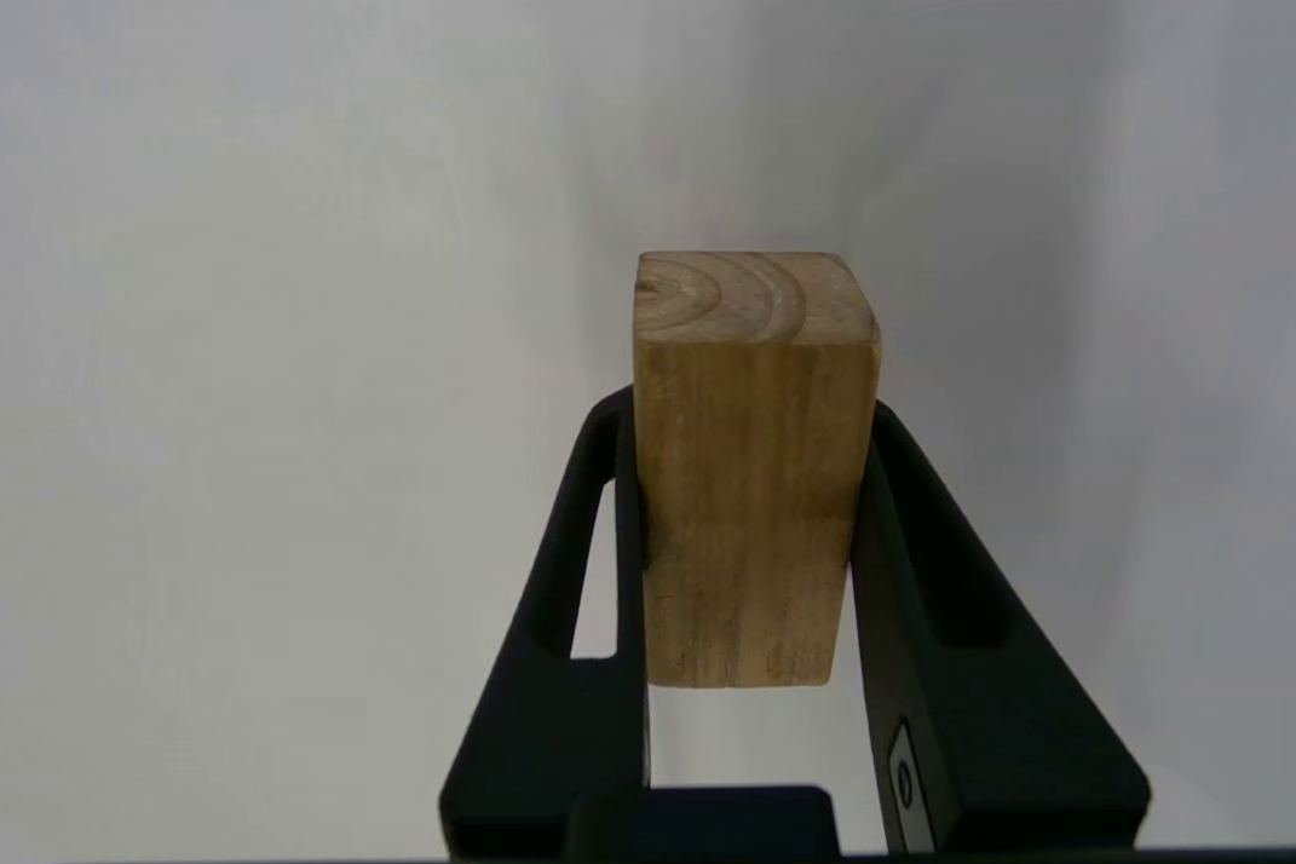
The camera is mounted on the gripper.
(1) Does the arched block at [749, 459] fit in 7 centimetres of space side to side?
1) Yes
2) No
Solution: 1) Yes
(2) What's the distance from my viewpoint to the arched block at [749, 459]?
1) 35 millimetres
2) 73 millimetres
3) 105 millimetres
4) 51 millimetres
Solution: 3) 105 millimetres
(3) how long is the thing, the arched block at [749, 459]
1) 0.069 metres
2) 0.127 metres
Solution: 1) 0.069 metres
